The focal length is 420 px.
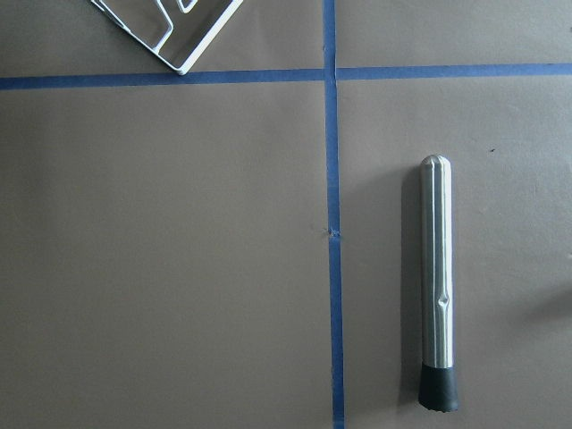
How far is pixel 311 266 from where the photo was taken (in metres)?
0.355

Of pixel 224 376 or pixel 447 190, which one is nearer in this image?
pixel 447 190

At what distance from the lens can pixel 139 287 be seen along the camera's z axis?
0.352 meters

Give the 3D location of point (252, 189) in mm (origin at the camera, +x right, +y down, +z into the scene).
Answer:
(-29, -24, 350)

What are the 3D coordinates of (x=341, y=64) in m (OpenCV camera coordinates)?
(0.046, -0.127, 0.346)

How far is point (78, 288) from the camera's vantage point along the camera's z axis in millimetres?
351

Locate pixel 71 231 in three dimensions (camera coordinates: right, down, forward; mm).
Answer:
(-180, 13, 349)

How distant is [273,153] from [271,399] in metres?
0.212

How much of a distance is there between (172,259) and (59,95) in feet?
0.541

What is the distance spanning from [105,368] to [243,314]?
12.7 centimetres

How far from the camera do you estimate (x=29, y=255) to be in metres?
0.349

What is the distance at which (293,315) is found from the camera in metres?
0.356

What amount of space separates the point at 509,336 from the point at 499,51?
0.802 ft

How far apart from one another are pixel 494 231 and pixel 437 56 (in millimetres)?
156

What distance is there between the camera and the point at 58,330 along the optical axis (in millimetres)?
352

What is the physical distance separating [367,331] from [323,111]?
0.628 ft

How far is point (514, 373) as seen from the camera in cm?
36.3

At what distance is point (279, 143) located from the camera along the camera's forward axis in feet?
1.145

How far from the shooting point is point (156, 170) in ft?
1.141
